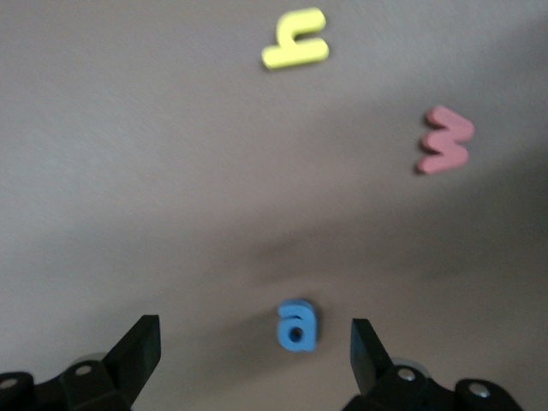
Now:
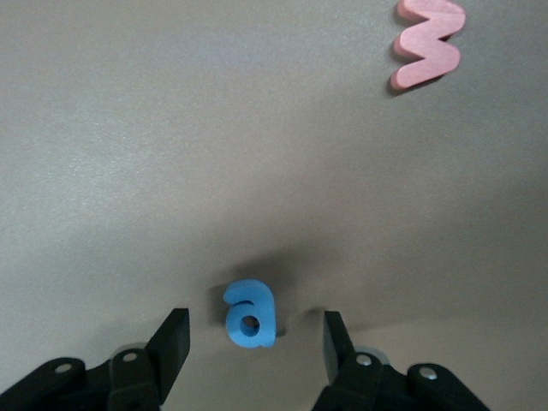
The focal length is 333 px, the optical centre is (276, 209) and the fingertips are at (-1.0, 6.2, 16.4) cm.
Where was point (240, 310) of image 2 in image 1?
[290, 322]
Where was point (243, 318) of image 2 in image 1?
[292, 329]
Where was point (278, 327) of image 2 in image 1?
[317, 334]
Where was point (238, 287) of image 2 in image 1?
[290, 305]
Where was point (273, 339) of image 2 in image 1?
[314, 345]
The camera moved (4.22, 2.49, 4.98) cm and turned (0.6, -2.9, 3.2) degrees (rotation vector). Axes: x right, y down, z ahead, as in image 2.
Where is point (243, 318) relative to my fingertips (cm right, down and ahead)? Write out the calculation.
Match in image 1: (292, 329)
Lens distortion: small
Corrected for the turn = (292, 329) rotated by (-0.6, 2.9, -3.2) degrees = (316, 332)
Disparity in x = 316 - 243 = 73 px
Pixels from centre = 316 - 276 = 40 px
Depth = (focal length × move right - pixels from centre × move ahead) / disparity = (333 × 4.22 - 40 × 4.98) / 73 = (1405.26 - 199.2) / 73 = 1206.06 / 73 = 16.5 cm
Right of the camera = (x - centre x) × depth / focal length = (243 - 276) × 16.5 / 333 = -1.6 cm
Down from the camera = (y - centre y) × depth / focal length = (318 - 209) × 16.5 / 333 = 5.4 cm
Offset = (right, down, depth) - fingertips = (-1.6, 5.4, 16.5) - (-1.0, 6.2, 16.4) = (-0.6, -0.8, 0.1) cm
Between the fingers? yes
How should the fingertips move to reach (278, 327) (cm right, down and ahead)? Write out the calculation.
Match in image 1: (317, 334)
Lens distortion: small
Corrected for the turn = (317, 334) rotated by (-0.6, 2.9, -3.2) degrees = (342, 336)
Disparity in x = 342 - 278 = 64 px
Pixels from centre = 342 - 276 = 66 px
Depth = (focal length × move right - pixels from centre × move ahead) / disparity = (333 × 4.22 - 66 × 4.98) / 64 = (1405.26 - 328.68) / 64 = 1076.58 / 64 = 16.8 cm
Right of the camera = (x - centre x) × depth / focal length = (278 - 276) × 16.8 / 333 = 0.1 cm
Down from the camera = (y - centre y) × depth / focal length = (327 - 209) × 16.8 / 333 = 6.0 cm
Offset = (right, down, depth) - fingertips = (0.1, 6.0, 16.8) - (-1.0, 6.2, 16.4) = (1.1, -0.2, 0.4) cm
Between the fingers? yes
